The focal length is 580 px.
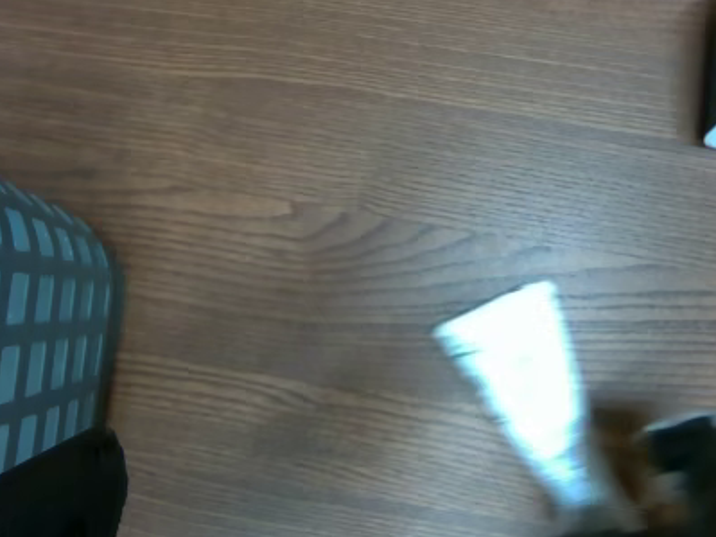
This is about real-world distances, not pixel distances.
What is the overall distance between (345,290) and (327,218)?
0.05 m

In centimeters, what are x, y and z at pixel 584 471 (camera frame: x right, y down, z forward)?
(15.5, 14.0, 38.7)

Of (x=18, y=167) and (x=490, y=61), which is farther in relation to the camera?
(x=18, y=167)

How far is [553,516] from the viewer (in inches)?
15.41

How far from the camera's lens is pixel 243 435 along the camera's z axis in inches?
16.45

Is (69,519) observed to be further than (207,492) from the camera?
No

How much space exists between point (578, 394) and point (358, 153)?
0.23 m

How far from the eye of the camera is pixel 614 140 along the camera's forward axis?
15.92 inches

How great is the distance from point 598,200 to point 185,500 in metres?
0.36

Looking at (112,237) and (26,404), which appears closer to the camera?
(26,404)

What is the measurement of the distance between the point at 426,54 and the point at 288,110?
11.0 centimetres

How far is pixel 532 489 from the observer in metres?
0.39

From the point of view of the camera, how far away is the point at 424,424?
40.5cm

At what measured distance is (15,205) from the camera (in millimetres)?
299

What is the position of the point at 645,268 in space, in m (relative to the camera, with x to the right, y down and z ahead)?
(0.205, 0.000, 0.396)

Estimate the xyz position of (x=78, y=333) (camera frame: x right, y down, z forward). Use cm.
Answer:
(-16.2, 3.7, 35.8)

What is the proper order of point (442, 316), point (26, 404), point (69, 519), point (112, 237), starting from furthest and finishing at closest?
point (112, 237), point (442, 316), point (26, 404), point (69, 519)

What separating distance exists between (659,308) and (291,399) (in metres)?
0.27

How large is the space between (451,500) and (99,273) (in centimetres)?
27.6

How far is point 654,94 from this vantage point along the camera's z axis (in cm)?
40.4

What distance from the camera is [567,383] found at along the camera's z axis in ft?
1.27

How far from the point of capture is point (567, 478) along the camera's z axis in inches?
15.17

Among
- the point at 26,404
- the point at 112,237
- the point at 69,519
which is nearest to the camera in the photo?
the point at 69,519
